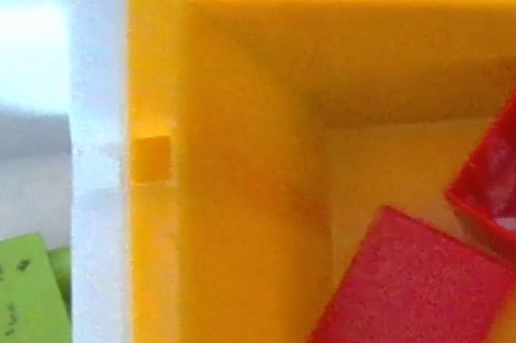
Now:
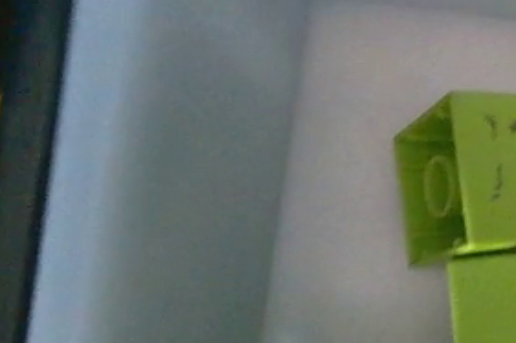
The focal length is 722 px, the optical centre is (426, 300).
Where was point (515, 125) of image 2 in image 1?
[22, 264]
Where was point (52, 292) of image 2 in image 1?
out of view
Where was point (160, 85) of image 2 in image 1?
out of view
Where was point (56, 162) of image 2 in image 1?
out of view
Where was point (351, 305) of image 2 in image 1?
out of view
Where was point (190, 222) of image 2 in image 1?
out of view
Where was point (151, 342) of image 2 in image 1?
out of view
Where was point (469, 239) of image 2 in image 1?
out of view
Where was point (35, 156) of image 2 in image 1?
out of view
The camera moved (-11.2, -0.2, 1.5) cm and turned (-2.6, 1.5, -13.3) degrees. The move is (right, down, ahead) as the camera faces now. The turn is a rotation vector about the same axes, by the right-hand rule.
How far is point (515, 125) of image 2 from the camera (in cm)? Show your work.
Match in image 1: (22, 264)
Lens distortion: small
Without the rotation = (22, 264) rotated by (2.6, -1.5, 13.3) degrees = (18, 134)
Parallax in x = 18 - 515 = -497 px
Pixels from centre = 18 - 426 = -408 px
Depth = (focal length × move right - pixels from centre × move ahead) / parallax = (722 × (-11.2) - (-408) × 1.5) / (-497) = (-8086.4 - (-612)) / (-497) = -7474.4 / (-497) = 15.0 cm
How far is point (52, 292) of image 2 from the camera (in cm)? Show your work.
Match in image 1: out of view, so can't triangulate
Depth by eye ≈ 10.8 cm
